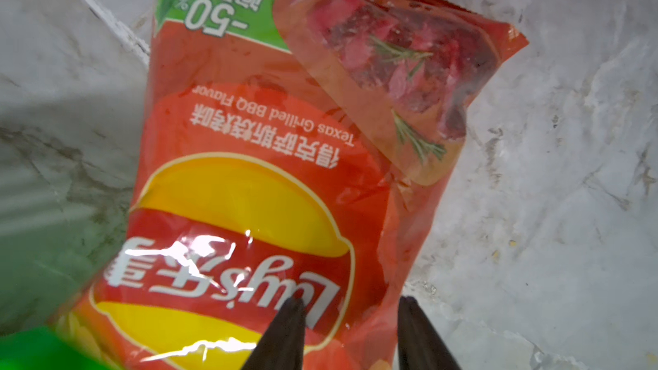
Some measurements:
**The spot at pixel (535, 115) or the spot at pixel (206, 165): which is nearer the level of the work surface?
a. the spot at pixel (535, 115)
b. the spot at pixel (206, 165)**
a

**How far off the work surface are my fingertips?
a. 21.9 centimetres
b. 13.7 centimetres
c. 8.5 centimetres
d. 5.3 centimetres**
c

